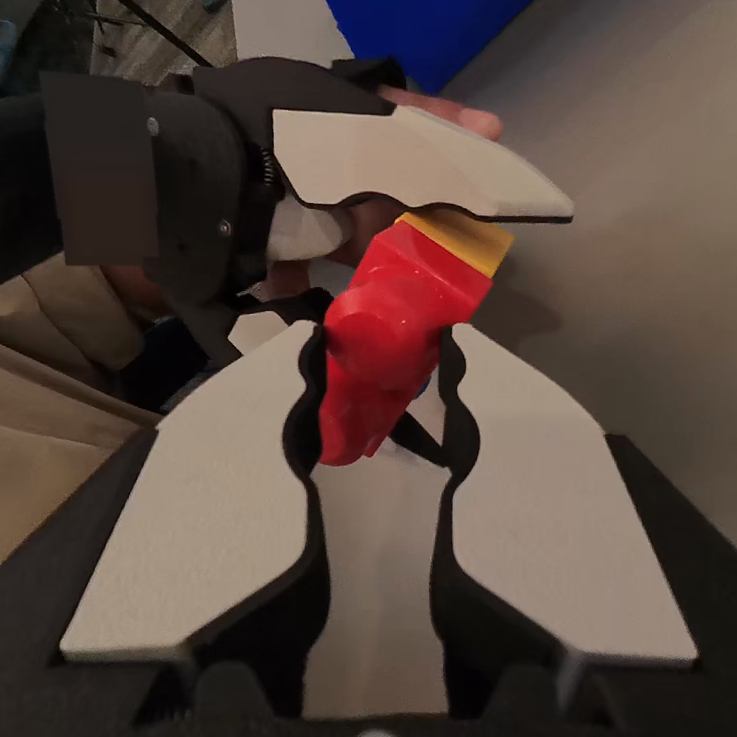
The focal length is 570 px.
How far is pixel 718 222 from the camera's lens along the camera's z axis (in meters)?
0.226

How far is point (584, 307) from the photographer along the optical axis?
25.3 cm

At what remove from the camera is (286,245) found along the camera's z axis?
215 millimetres

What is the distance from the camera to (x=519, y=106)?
12.26 inches

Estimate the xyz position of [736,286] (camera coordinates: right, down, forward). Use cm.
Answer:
(14.2, -3.1, 21.5)

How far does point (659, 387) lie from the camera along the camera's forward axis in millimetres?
223

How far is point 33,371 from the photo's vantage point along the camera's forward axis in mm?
412

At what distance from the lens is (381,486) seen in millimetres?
297

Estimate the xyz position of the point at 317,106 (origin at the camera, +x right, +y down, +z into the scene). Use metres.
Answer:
(-0.014, -0.076, 0.168)

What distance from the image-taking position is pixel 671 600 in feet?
0.217

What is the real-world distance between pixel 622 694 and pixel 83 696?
55 mm

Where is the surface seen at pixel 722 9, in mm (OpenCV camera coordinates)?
(159, -160, 252)

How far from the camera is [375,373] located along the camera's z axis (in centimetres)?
13.9

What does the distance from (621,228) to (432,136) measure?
0.137 meters
